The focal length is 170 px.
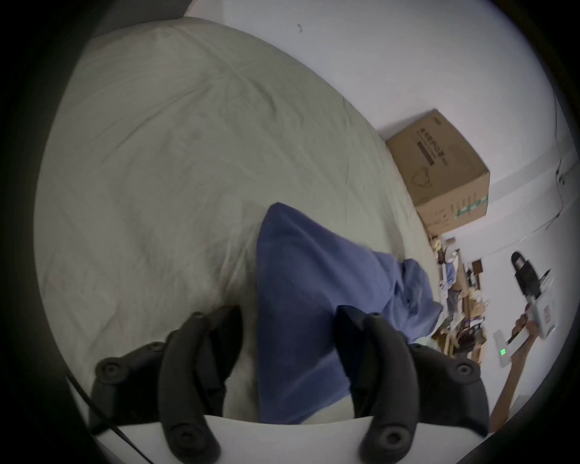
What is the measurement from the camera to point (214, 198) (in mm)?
110

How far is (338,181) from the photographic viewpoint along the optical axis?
0.758 ft

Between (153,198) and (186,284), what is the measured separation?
0.057 meters

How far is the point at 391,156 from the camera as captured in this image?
0.876 m

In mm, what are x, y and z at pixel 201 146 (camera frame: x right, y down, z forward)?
(-71, -69, 115)

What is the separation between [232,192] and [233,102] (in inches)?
5.10

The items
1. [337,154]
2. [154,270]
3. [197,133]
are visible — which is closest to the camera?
[154,270]

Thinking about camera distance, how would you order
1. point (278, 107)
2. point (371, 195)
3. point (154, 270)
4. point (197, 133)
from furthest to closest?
point (371, 195), point (278, 107), point (197, 133), point (154, 270)

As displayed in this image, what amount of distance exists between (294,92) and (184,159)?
1.013ft

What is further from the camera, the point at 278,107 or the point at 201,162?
the point at 278,107

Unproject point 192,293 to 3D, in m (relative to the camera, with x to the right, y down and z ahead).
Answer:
(-0.054, 0.034, 0.081)

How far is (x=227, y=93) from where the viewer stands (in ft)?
0.507

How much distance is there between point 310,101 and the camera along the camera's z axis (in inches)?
12.30

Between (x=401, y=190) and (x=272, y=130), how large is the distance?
0.629 metres

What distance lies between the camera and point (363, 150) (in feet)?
1.333

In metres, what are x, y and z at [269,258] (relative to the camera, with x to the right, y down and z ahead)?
(-0.014, 0.017, 0.113)

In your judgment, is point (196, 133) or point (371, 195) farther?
point (371, 195)

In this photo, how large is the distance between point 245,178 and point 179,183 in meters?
0.054

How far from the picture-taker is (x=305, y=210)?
0.164 meters

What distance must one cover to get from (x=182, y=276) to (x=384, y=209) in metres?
0.368

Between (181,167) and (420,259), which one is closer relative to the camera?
(181,167)

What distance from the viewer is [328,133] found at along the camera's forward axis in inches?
11.20

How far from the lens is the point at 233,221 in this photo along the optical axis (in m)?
0.113
